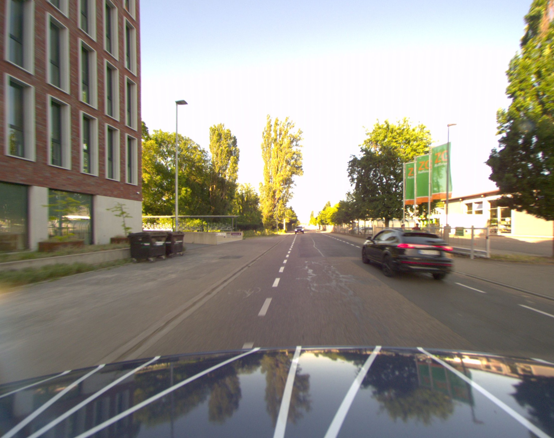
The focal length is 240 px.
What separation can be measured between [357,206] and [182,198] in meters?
37.7

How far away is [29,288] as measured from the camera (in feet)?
23.0

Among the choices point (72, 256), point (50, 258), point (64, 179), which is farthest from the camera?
point (64, 179)

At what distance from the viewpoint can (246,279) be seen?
25.5 ft

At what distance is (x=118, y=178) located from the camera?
14441 millimetres

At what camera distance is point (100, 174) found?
13.3 metres

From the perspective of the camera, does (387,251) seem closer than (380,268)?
Yes

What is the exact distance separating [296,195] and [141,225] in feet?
150

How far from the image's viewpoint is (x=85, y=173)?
42.8 ft

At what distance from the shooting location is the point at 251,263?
10.8 m

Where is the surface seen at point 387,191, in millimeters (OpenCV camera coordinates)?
(11406, -2734, 23116)

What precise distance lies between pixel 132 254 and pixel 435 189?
57.6 ft

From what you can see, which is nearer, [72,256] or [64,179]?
[72,256]

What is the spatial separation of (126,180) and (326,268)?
509 inches

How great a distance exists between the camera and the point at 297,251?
51.2ft

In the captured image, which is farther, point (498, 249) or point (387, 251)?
point (498, 249)

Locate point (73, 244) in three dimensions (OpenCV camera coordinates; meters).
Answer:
(-7.56, 1.00, 9.61)

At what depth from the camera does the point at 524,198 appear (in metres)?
10.1

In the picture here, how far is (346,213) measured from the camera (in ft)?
128

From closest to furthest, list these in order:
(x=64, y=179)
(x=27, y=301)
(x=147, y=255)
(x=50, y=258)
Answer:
(x=27, y=301)
(x=50, y=258)
(x=147, y=255)
(x=64, y=179)

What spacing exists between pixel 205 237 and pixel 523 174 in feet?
71.6

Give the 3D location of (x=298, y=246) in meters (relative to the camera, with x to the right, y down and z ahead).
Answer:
(1.87, 2.25, 18.99)

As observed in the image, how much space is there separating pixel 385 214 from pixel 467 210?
1118 inches
